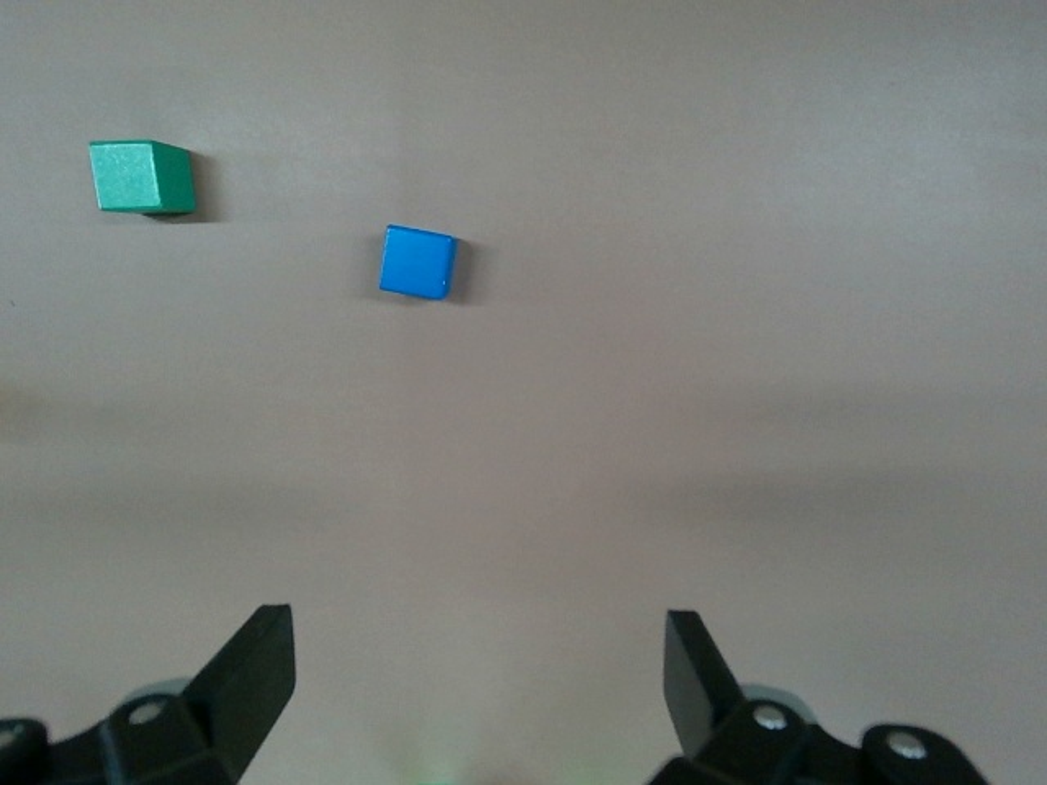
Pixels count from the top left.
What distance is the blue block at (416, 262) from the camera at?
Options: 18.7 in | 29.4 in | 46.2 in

18.7 in

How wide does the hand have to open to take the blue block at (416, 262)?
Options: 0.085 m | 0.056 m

0.056 m

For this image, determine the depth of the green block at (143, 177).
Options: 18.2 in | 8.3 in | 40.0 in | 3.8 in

18.2 in

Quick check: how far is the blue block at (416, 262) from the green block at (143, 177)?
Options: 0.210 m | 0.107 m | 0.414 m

0.210 m

